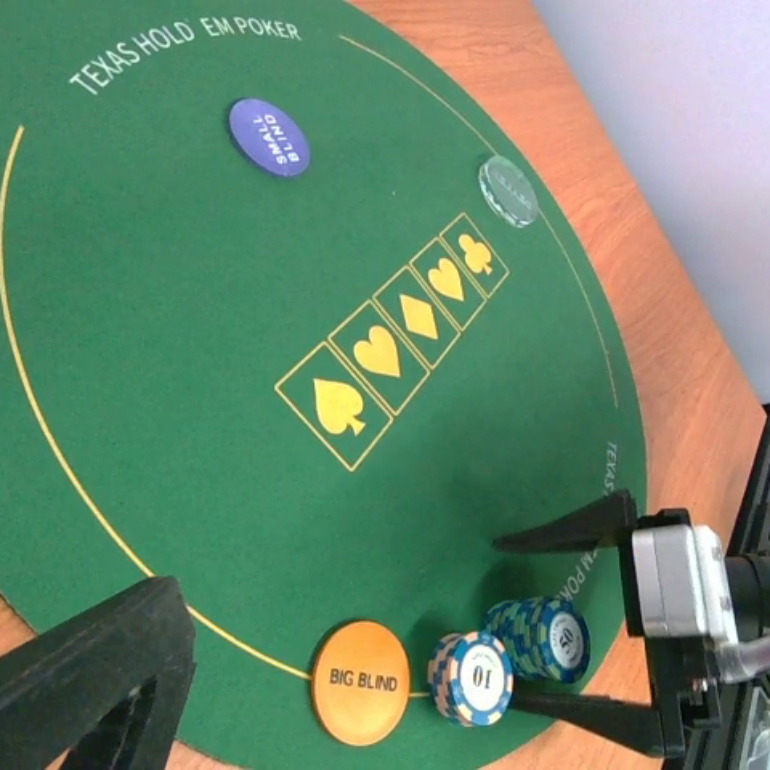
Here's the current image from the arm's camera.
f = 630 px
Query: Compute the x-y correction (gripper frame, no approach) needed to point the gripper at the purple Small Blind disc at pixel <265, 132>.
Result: Left 118 mm, up 55 mm
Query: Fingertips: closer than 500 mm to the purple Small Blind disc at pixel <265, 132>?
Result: Yes
